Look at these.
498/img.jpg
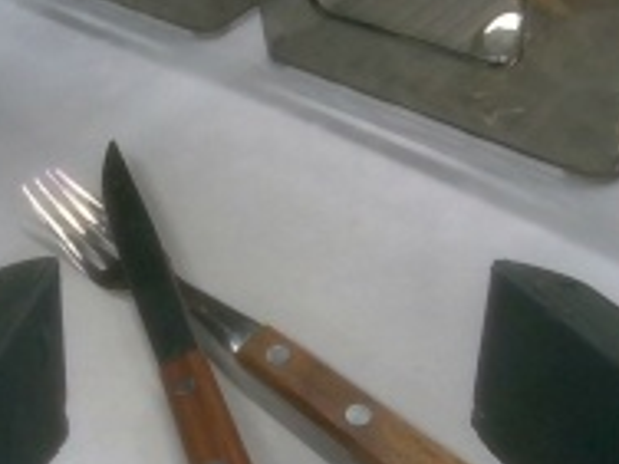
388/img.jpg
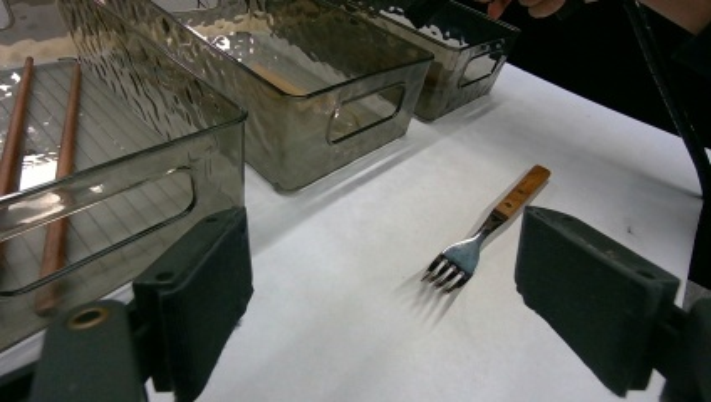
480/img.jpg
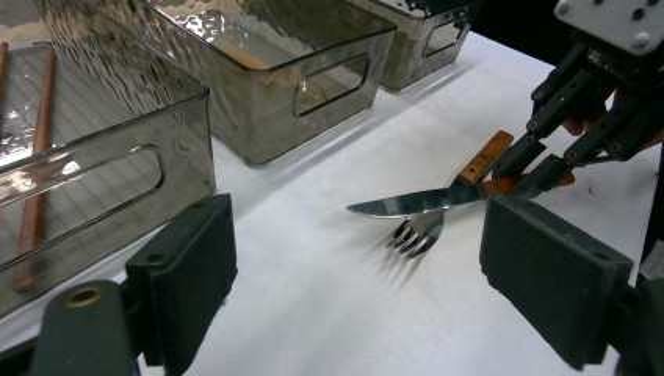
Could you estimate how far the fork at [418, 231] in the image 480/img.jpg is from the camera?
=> 22.8 centimeters.
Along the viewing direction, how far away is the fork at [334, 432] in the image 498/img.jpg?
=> 17.2 centimeters.
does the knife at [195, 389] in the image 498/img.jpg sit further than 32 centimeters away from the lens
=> No.
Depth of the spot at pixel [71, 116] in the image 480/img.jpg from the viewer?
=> 25.0 centimeters.
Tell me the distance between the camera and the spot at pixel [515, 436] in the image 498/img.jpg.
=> 9.6 centimeters.
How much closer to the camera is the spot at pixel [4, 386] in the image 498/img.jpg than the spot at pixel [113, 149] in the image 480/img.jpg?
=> 7.7 centimeters.
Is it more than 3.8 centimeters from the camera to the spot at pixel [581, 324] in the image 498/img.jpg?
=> Yes.
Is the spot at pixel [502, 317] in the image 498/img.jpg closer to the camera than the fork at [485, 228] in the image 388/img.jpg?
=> Yes.
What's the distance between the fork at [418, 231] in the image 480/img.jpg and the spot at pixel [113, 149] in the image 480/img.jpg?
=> 17.9 centimeters.
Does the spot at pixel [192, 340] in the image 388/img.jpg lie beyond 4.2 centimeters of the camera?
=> Yes.
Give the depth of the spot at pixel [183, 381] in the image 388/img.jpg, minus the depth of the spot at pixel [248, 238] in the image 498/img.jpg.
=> -16.9 centimeters.
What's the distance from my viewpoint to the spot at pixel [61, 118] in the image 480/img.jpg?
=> 24.8 centimeters.
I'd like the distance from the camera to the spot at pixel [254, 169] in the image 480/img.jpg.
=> 24.6 centimeters.
